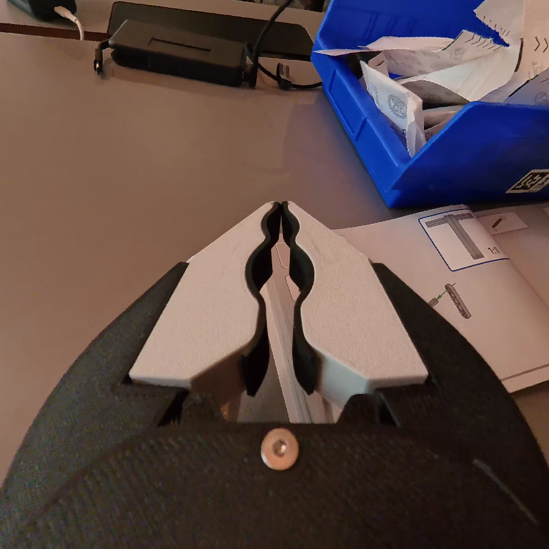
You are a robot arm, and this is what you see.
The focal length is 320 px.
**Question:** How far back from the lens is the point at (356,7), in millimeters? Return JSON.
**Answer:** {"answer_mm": 273}

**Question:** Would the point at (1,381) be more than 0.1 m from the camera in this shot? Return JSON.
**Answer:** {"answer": true}

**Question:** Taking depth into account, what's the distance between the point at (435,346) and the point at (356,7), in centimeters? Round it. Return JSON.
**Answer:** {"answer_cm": 35}

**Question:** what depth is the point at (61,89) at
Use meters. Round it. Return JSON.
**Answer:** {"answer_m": 0.26}

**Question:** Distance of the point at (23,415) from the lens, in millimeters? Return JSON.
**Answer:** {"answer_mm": 151}

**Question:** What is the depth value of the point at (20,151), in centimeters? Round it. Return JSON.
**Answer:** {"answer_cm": 22}

